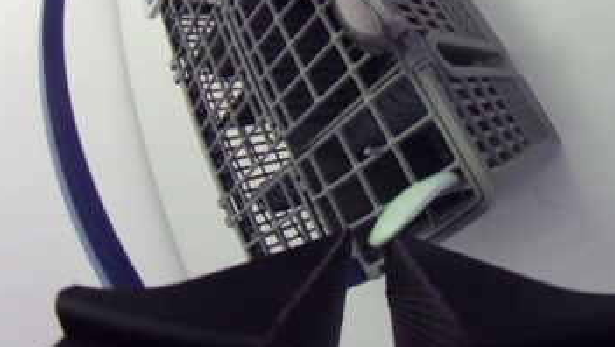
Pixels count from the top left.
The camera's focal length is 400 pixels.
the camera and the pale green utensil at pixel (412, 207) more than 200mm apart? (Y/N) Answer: N.
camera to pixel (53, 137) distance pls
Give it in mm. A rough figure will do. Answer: 110
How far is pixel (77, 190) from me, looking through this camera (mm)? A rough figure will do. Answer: 108
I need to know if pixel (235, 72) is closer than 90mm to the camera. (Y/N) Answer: N.
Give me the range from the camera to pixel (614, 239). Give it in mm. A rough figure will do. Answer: 173
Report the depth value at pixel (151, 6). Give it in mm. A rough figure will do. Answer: 429
